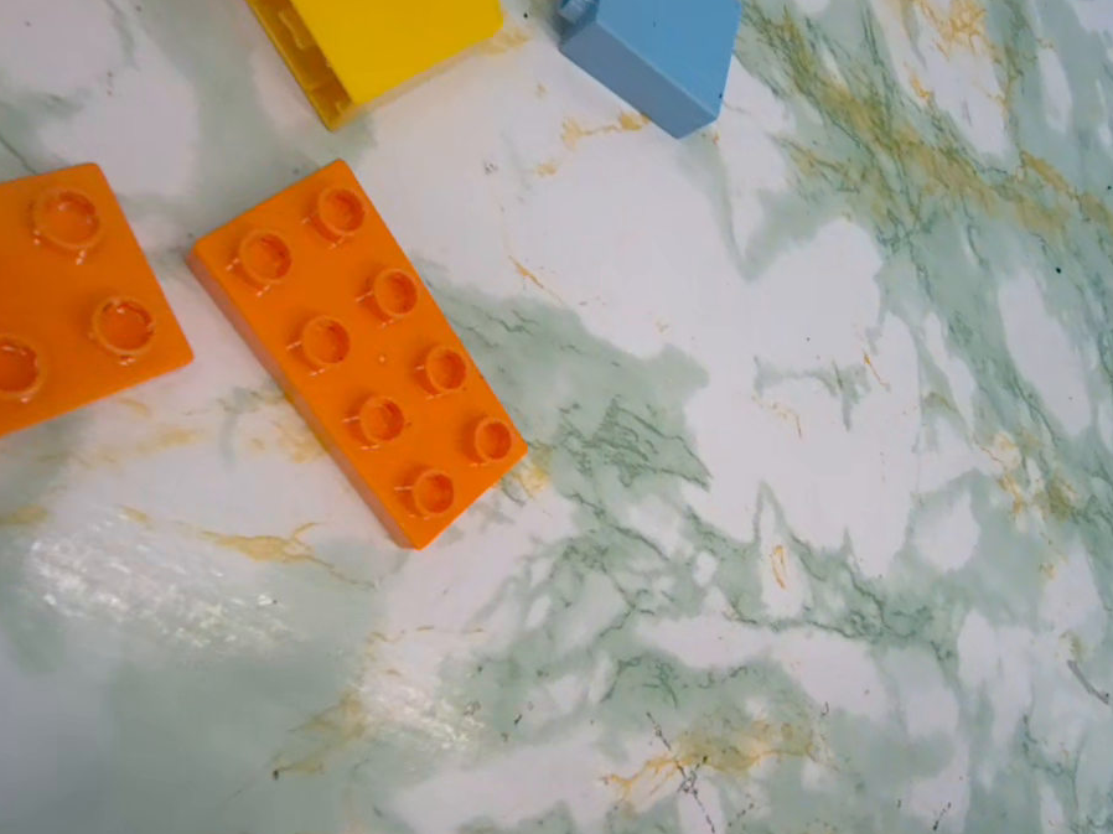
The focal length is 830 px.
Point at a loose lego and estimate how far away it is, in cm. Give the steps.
Pixel: (362, 355)
Edge pixels: (294, 406), (438, 308)
Size in the image = √((438 − 294)² + (406 − 308)²) = 174 px
Real size ≈ 3.3 cm
Distance = focal length × real size ÷ size in the image = 830 × 3.3 ÷ 174 = 15.7 cm
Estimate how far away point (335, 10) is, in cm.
14.9
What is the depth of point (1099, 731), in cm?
37.3
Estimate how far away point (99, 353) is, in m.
0.133
